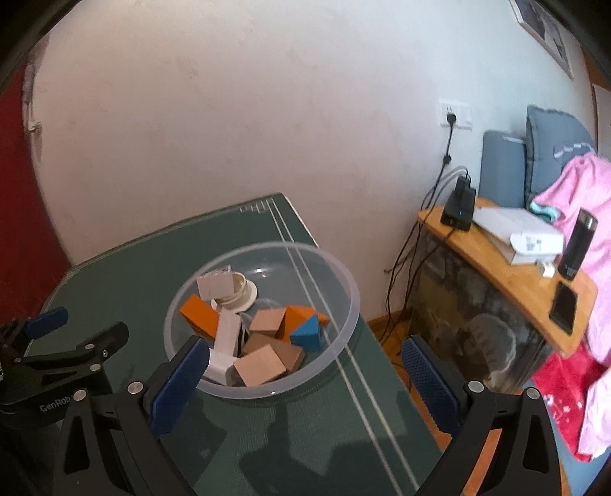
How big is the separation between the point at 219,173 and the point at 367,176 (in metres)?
0.41

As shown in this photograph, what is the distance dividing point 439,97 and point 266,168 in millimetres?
590

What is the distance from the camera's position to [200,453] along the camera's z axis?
147 mm

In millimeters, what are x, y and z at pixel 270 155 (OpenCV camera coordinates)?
(-91, -285, 540)

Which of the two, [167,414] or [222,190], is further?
[222,190]

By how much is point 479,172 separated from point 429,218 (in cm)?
39.6

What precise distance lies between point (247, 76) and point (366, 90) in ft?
1.01

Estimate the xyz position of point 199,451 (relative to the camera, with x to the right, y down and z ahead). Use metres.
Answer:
(-0.098, 0.167, 0.148)

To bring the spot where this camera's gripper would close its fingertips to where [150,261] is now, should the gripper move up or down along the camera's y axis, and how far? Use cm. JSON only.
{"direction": "up", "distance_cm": 5.2}

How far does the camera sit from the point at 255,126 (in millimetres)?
490

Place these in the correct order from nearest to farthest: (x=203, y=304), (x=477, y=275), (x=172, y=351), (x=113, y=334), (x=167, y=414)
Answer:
(x=167, y=414), (x=113, y=334), (x=172, y=351), (x=203, y=304), (x=477, y=275)

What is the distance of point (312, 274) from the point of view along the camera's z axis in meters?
0.32

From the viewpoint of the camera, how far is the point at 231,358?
0.669 feet

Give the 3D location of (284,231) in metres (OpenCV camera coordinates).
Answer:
(-0.042, -0.069, 0.430)

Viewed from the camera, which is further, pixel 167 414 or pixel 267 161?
pixel 267 161

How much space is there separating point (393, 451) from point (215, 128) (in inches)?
25.92

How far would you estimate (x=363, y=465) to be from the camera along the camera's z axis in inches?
5.26

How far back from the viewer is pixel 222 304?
10.69 inches

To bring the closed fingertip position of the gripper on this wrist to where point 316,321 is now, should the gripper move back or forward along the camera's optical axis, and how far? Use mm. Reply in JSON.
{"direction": "forward", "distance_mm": 92}

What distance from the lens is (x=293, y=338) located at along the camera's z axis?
0.704 ft

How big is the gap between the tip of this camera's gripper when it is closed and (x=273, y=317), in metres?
0.12

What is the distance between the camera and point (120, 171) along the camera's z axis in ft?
1.47

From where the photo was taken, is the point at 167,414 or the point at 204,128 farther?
the point at 204,128

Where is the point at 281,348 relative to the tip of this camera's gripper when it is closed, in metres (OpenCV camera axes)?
(-0.026, 0.039, 0.085)

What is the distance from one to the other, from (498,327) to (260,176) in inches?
29.50

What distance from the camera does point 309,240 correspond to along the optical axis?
0.40 metres

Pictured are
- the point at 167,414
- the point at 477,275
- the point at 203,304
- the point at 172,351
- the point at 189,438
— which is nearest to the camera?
the point at 167,414
